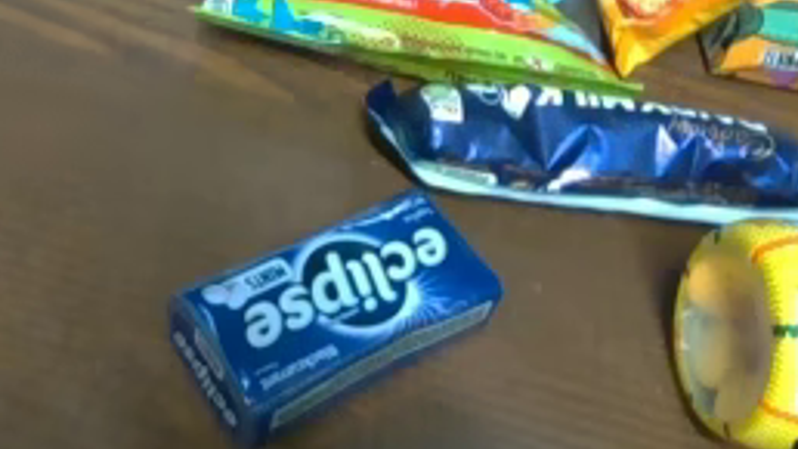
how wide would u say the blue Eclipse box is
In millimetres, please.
39
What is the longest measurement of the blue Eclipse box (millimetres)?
80
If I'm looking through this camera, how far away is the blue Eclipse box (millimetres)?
247
